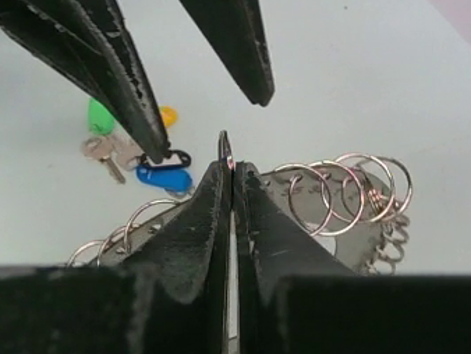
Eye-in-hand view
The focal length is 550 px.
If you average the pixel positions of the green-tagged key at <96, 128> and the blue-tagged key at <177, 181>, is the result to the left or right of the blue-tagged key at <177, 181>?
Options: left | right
left
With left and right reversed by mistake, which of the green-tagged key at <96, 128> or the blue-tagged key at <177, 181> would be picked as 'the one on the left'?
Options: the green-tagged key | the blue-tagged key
the blue-tagged key
